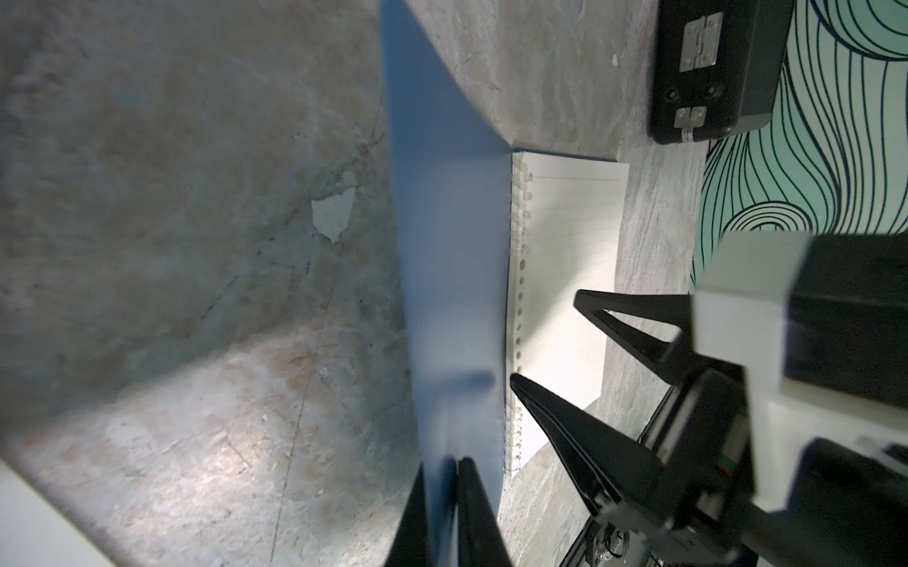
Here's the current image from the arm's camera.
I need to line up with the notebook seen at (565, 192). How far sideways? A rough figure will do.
3 inches right
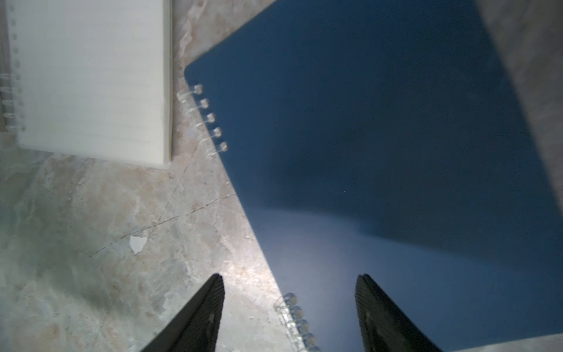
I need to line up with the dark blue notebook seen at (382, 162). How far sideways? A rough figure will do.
2 inches right
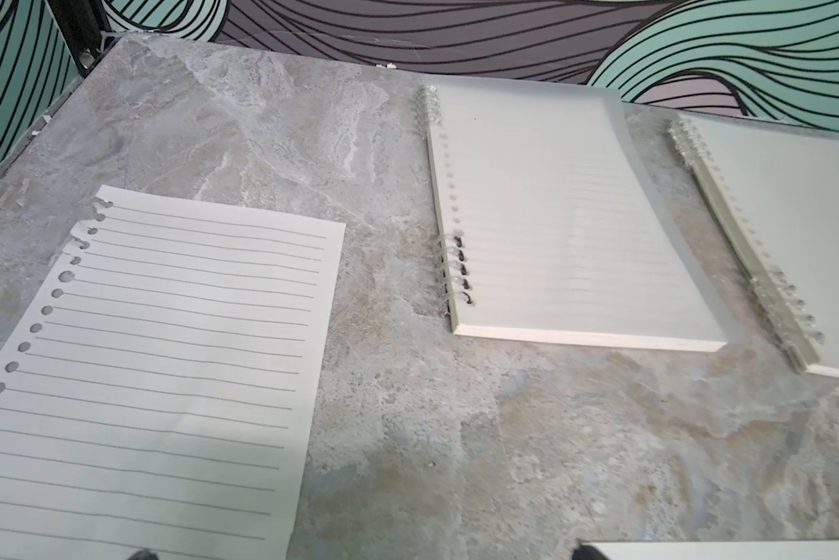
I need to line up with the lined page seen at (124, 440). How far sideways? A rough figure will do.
4 inches left
